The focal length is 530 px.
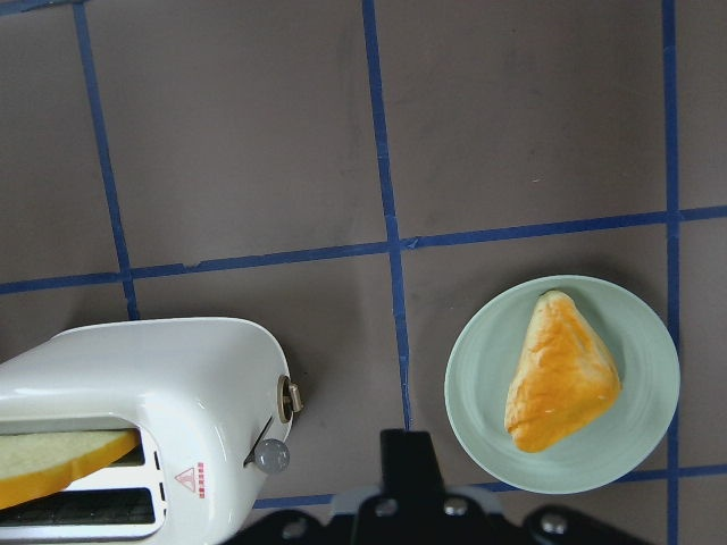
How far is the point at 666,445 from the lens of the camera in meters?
0.483

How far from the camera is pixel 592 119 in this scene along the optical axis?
436mm

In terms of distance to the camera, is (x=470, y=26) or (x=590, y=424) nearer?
(x=470, y=26)

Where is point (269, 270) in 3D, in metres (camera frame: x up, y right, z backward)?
(-0.002, -0.090, -0.474)

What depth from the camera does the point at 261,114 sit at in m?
0.449

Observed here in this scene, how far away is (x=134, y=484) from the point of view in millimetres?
339

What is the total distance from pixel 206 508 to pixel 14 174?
1.141 ft

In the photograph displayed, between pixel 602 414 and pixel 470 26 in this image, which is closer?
pixel 470 26

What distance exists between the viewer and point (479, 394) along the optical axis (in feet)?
1.567

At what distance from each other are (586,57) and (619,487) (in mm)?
389

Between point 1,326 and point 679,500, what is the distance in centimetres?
66.3

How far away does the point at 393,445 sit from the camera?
14.6 centimetres

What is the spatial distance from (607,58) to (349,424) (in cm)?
38.9

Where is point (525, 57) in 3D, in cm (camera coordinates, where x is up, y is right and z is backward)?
(17.3, 12.7, -42.9)

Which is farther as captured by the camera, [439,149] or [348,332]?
[348,332]

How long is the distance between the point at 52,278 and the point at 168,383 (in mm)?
233

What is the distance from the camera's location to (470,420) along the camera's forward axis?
1.566 ft

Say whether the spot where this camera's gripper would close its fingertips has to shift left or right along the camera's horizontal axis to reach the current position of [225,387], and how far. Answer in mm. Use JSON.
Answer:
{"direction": "left", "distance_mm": 109}

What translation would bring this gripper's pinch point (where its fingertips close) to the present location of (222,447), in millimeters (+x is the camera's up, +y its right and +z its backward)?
(-53, -105, -173)

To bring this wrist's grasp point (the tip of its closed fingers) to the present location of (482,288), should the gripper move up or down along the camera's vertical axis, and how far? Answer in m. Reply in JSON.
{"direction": "up", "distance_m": 0.042}

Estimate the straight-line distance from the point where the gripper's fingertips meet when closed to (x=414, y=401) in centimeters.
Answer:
33.6

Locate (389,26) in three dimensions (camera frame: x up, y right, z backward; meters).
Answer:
(0.199, 0.016, -0.430)

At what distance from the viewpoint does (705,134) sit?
433mm

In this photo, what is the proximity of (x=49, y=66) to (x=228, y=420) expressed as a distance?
346 mm

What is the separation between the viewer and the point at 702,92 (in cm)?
42.7
